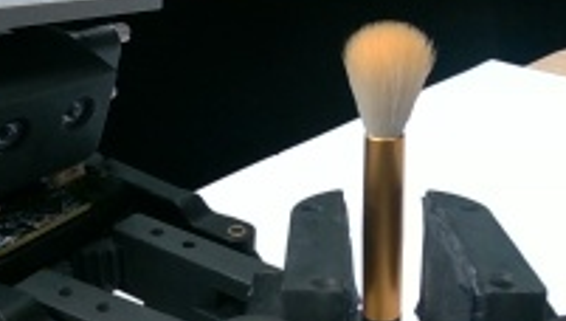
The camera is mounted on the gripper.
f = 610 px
### Estimate how far from the lens the make-up brush at pixel column 387, row 60 is. A rough figure will do.
0.09 metres.

### What's the depth to the point at column 432, row 108? A rough figure will do.
0.55 metres.

### how far away is the point at column 80, row 209 from the camera in this shot
A rough figure will do.
0.16 metres.

### Is it the point at column 522, row 77 or the point at column 54, row 114 that's closer to the camera?
The point at column 54, row 114.

### Estimate the real-world distance between the point at column 195, row 178 and the make-up brush at pixel column 387, row 60. A rough figure will do.
1.16 metres.

### Is it the point at column 46, row 7 or the point at column 195, row 178 that's closer to the camera?
The point at column 46, row 7.

